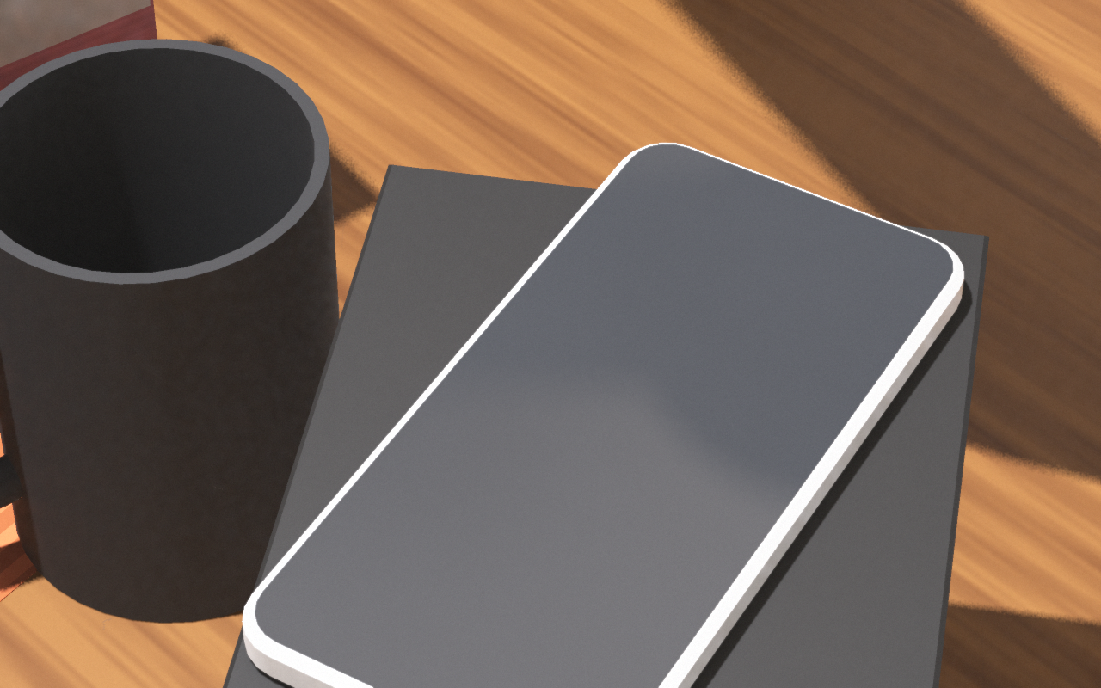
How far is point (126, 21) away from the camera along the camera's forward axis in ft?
2.302

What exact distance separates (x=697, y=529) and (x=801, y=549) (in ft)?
0.066

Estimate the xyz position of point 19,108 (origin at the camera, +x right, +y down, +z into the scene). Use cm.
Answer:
(-10.9, -4.8, 65.8)

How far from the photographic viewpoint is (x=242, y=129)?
2.214 feet

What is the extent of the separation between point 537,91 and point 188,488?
194mm

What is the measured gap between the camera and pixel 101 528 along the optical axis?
0.666 m

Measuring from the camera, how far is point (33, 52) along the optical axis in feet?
2.266

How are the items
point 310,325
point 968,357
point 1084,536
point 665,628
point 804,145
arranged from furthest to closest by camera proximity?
point 804,145 > point 1084,536 > point 310,325 > point 968,357 > point 665,628

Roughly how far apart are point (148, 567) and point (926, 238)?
18.8 centimetres

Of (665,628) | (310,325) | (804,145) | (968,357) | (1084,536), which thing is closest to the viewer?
(665,628)

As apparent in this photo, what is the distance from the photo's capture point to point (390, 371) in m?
0.571

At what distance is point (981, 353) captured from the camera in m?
0.744

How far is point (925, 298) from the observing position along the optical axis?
1.882 ft

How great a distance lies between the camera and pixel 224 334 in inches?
24.80

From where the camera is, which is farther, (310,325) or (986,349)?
(986,349)

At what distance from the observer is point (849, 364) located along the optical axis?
1.842 feet

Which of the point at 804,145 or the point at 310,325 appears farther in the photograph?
the point at 804,145

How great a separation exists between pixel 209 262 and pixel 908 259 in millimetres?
136

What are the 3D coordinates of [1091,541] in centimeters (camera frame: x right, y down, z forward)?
(11.9, 4.3, 70.3)

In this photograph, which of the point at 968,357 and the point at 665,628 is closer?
the point at 665,628

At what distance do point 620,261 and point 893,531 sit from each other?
0.074 m

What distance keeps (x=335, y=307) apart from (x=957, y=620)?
0.150 metres

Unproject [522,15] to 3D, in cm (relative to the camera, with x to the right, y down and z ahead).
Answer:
(-0.7, -8.6, 83.3)
